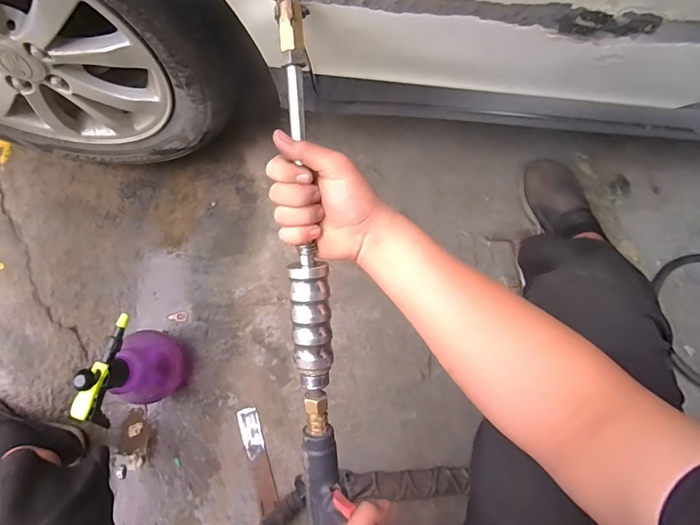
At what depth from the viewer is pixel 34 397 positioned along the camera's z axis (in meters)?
0.724

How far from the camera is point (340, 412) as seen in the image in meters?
0.789

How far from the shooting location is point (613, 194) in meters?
0.954

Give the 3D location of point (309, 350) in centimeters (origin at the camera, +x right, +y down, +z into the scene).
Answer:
(-4.7, 9.5, 44.1)

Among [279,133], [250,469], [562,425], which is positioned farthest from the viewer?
[250,469]

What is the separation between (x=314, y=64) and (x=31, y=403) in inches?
31.36

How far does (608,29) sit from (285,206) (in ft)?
1.170

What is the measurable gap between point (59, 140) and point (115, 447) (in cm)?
61.7

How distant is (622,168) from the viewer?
96.4 cm

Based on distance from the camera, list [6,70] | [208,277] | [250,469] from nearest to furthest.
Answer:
[6,70] < [250,469] < [208,277]

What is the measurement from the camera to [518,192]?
907 mm

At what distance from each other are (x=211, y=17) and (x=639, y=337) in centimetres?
57.3

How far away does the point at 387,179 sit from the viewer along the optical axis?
864 millimetres

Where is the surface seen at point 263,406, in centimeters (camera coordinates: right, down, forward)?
(-17.2, 27.9, 77.9)

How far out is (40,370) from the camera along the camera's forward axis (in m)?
0.732

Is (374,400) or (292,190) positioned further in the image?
(374,400)

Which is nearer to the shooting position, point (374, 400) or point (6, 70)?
point (6, 70)

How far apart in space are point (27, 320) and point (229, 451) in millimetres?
476

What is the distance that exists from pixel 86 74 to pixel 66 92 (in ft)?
0.166

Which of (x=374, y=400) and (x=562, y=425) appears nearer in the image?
(x=562, y=425)

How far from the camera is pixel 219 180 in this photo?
0.903 metres

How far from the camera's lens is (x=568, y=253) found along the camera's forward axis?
588 mm

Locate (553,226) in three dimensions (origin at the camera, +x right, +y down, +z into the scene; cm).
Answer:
(39.2, -7.1, 86.1)
